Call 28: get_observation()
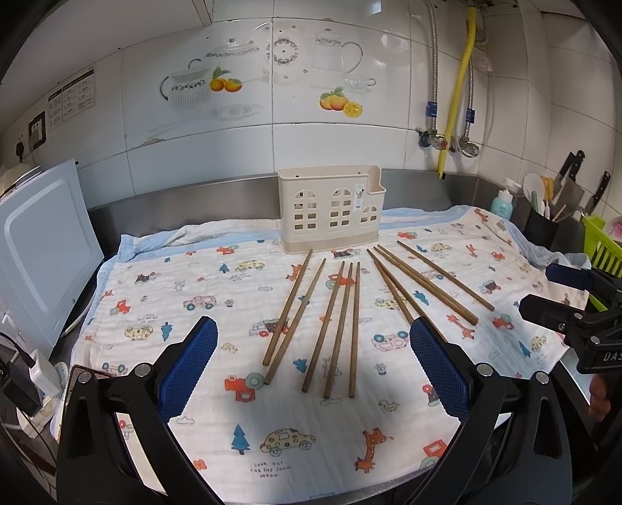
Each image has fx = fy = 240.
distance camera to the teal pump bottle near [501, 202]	505 millimetres
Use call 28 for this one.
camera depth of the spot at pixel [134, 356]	226 millimetres
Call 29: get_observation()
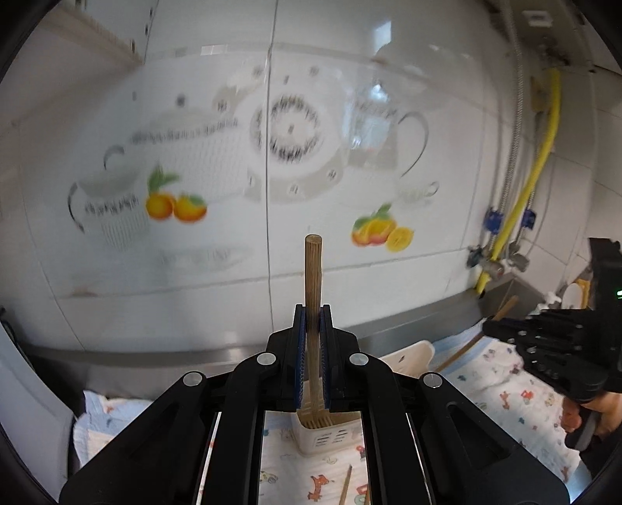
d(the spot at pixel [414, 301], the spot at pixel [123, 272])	443 millimetres
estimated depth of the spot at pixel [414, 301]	393 millimetres
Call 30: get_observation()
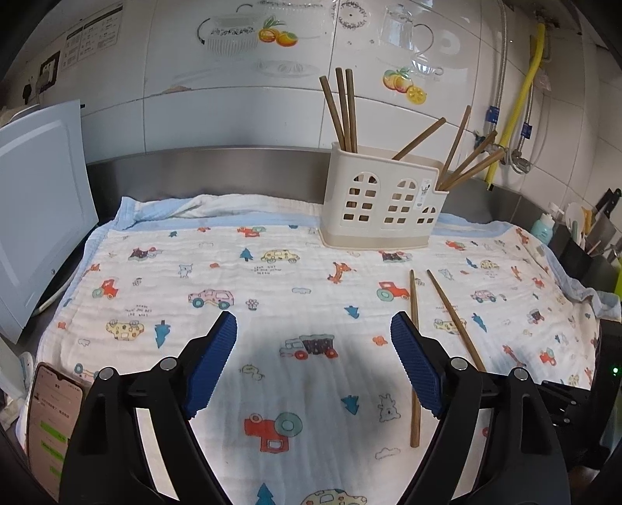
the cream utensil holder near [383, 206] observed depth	320 millimetres
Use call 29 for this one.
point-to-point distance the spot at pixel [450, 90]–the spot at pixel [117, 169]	410 millimetres
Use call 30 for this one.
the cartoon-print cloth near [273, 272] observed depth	294 millimetres
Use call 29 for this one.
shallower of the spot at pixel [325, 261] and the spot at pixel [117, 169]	The spot at pixel [117, 169]
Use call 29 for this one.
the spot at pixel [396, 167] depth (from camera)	262 millimetres
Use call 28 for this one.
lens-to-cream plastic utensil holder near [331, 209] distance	406 millimetres
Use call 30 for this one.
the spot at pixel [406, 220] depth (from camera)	343 millimetres
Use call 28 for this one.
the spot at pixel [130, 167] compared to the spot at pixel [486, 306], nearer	The spot at pixel [486, 306]
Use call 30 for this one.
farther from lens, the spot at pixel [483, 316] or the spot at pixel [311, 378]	The spot at pixel [483, 316]
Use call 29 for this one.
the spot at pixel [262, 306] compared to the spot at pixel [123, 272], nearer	The spot at pixel [123, 272]
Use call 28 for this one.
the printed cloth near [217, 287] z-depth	354 millimetres
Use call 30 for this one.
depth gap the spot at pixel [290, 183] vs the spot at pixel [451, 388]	347 millimetres
